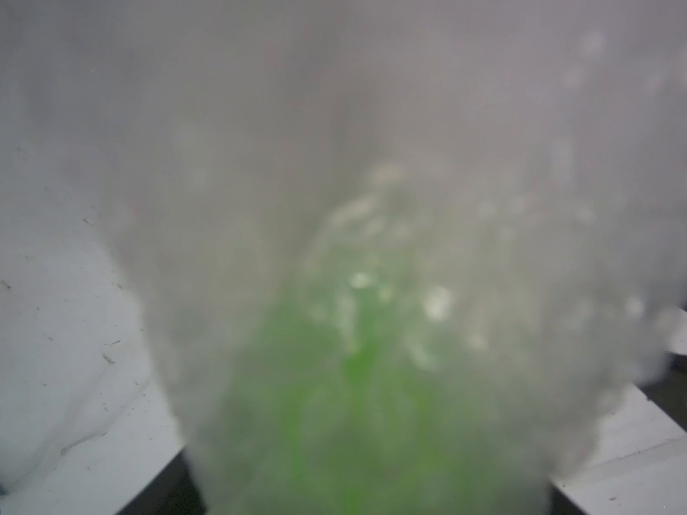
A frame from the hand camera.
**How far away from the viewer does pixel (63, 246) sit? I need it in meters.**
Close to 0.125 meters.

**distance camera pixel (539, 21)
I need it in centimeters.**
Around 8.0 centimeters.

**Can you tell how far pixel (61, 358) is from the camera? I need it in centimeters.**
Around 15.8 centimeters.

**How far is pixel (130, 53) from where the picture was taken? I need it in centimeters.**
That's 9.1 centimeters.

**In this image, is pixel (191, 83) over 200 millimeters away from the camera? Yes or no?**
No.

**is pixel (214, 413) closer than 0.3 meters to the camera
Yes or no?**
Yes.

